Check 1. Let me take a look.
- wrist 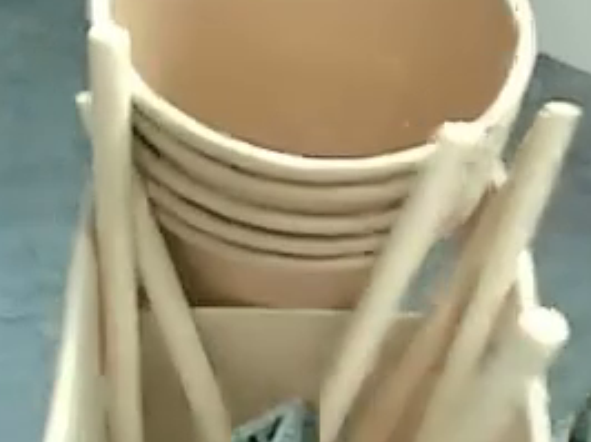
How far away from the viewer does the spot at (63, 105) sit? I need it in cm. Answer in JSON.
{"result_cm": 43.2}

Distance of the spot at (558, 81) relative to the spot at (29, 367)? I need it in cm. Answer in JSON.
{"result_cm": 24.6}

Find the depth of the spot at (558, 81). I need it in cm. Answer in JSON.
{"result_cm": 43.0}

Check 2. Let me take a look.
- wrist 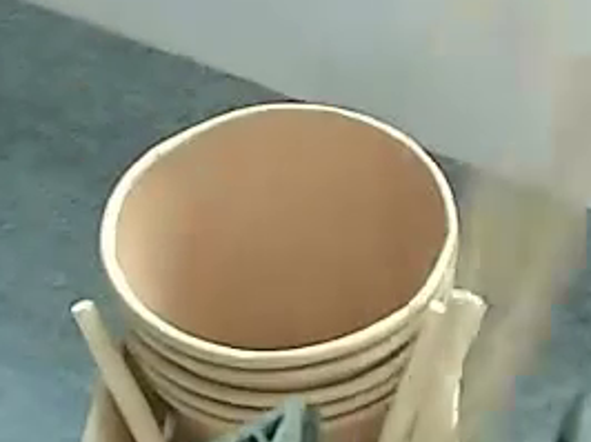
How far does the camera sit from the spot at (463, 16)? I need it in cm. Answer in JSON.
{"result_cm": 44.6}

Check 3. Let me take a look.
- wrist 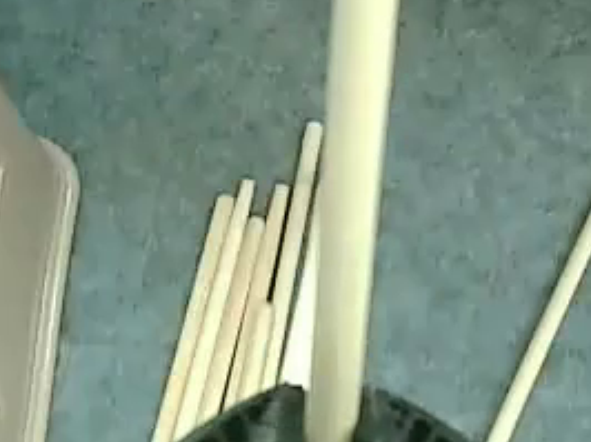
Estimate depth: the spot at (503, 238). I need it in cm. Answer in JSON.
{"result_cm": 30.5}

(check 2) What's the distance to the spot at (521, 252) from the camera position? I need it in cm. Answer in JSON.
{"result_cm": 45.1}

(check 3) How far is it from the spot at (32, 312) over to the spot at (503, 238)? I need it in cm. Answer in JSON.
{"result_cm": 14.2}

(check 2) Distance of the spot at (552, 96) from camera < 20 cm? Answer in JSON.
{"result": false}

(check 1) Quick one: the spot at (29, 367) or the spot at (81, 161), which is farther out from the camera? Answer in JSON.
{"result": "spot at (81, 161)"}

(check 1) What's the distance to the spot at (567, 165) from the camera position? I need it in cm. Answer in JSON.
{"result_cm": 39.7}

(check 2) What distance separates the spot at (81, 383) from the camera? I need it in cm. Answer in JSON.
{"result_cm": 41.6}

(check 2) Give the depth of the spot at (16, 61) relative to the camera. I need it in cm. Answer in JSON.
{"result_cm": 59.0}

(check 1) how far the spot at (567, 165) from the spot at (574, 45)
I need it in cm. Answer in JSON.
{"result_cm": 6.5}

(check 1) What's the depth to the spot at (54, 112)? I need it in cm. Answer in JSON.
{"result_cm": 43.0}

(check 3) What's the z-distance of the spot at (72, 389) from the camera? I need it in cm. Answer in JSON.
{"result_cm": 30.1}

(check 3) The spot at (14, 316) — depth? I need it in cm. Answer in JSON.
{"result_cm": 28.5}

